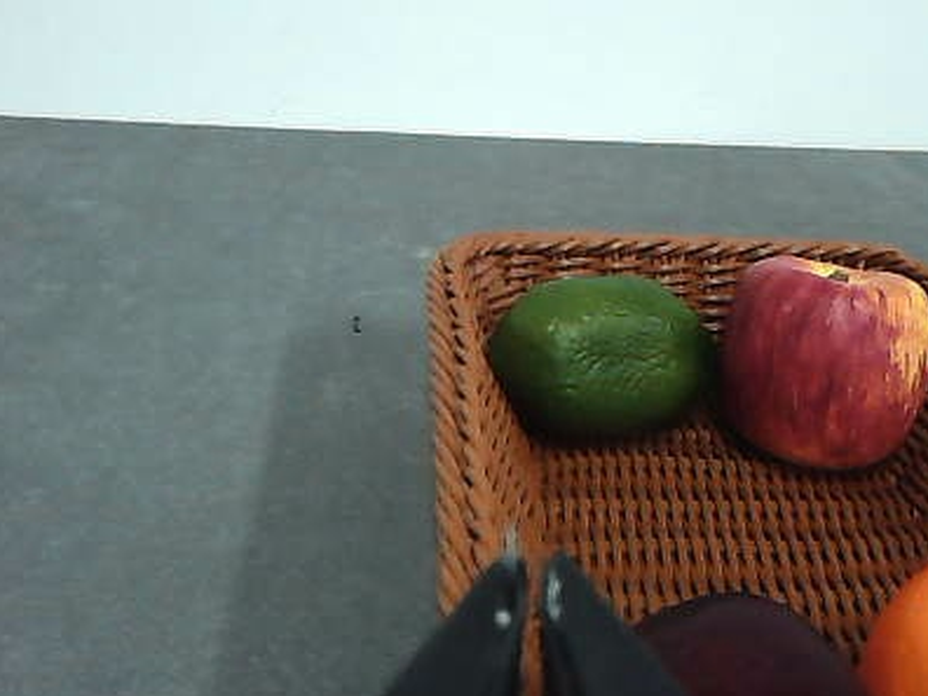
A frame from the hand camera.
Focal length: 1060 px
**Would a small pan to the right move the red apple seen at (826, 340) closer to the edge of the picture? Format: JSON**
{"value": "no"}

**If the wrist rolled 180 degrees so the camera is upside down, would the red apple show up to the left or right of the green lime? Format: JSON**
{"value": "left"}

